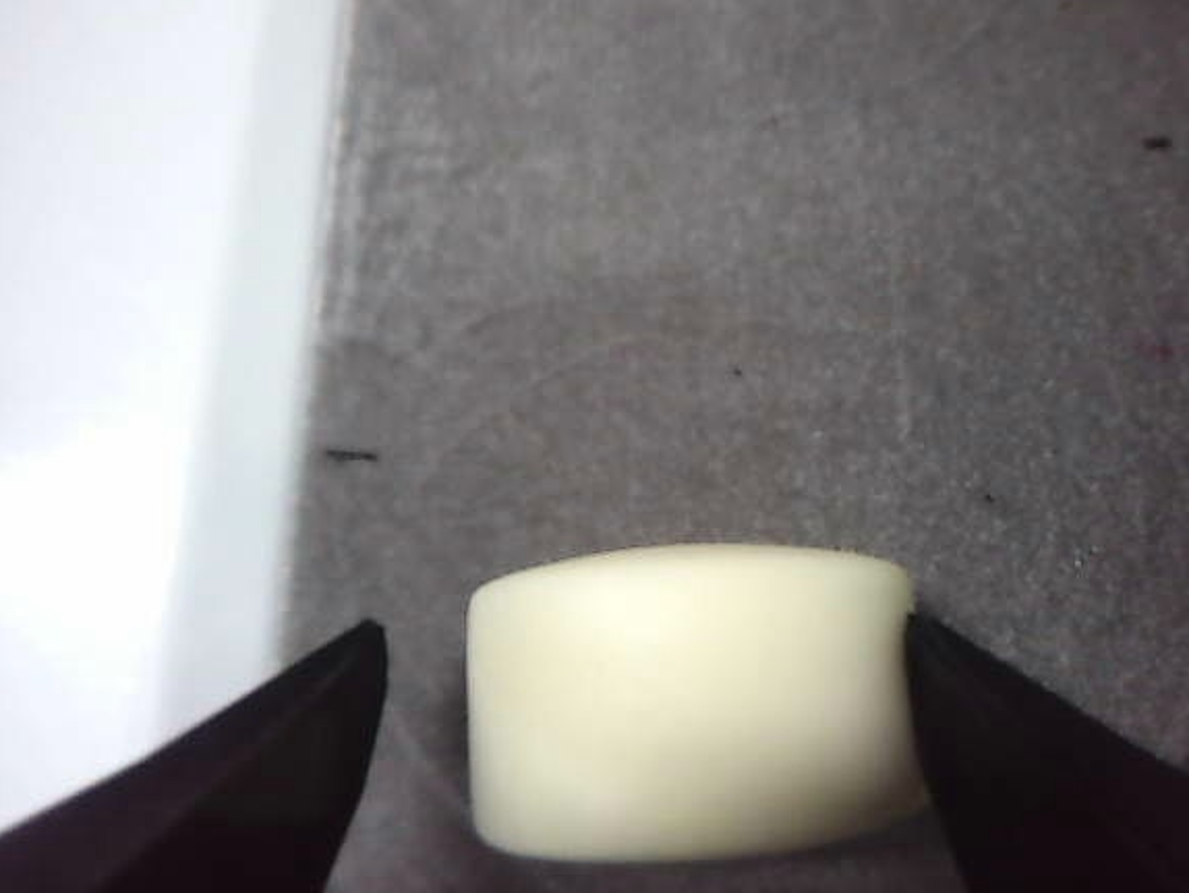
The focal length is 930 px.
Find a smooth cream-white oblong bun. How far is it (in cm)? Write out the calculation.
Pixel: (682, 703)
Edge pixels: (468, 716), (906, 688)
Apparent size = √((906 − 468)² + (716 − 688)²) = 439 px
Physical size ≈ 5.3 cm
Distance = focal length × physical size / apparent size = 930 × 5.3 / 439 = 11.2 cm
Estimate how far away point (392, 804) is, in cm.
13.2
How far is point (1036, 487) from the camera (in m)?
0.14
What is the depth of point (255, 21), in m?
0.16
